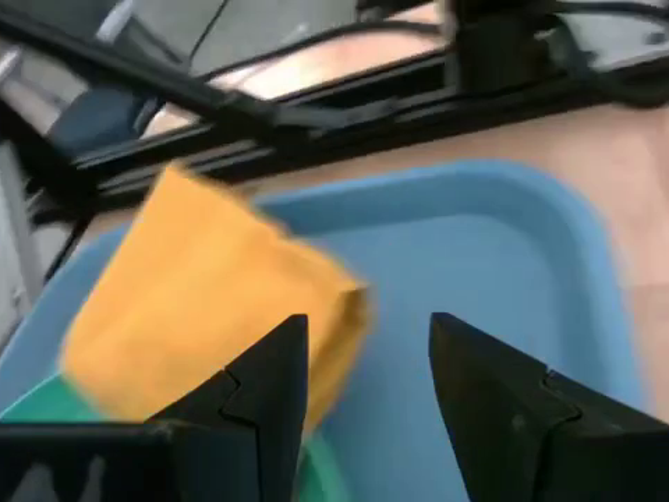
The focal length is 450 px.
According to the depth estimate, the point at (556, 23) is 9in from the camera.
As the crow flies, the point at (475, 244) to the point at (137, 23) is 67in.
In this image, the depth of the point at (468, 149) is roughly 10in.
